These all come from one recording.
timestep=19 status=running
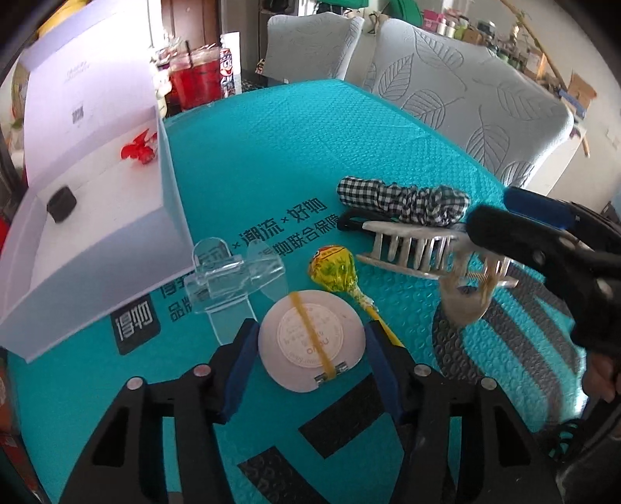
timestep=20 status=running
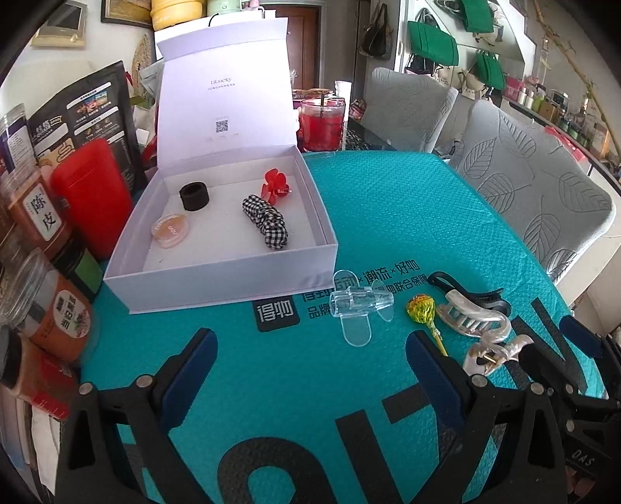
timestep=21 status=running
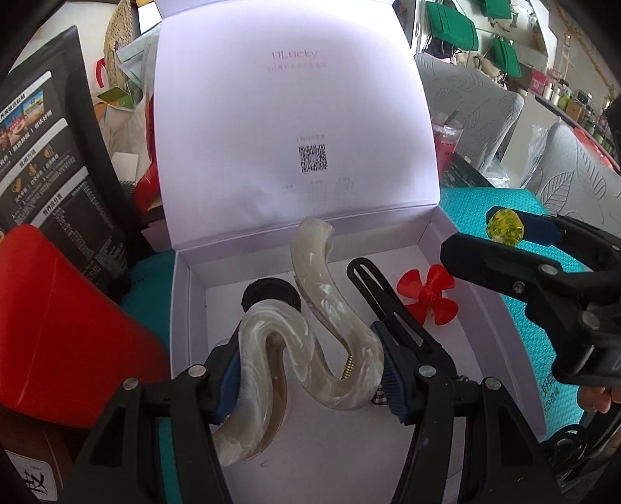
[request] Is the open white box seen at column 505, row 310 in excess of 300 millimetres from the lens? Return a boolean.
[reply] false
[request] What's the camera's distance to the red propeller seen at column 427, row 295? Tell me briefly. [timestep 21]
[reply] Around 164 millimetres.
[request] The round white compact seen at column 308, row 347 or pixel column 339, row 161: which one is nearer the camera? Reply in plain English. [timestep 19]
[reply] The round white compact seen at column 308, row 347, I think.
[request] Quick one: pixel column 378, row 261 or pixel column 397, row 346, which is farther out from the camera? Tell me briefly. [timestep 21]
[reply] Pixel column 378, row 261, by depth.
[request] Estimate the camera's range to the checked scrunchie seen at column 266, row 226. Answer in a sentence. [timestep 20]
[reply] The camera is 243 millimetres from the checked scrunchie seen at column 266, row 226.
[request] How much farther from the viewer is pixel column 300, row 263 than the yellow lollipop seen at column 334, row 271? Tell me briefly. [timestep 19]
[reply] Roughly 26 millimetres.
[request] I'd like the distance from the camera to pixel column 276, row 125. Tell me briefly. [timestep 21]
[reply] Roughly 142 millimetres from the viewpoint.
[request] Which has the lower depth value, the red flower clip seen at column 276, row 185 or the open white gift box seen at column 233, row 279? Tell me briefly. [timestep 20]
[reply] Looks like the open white gift box.
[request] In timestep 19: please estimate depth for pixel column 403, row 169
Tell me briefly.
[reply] About 215 millimetres.
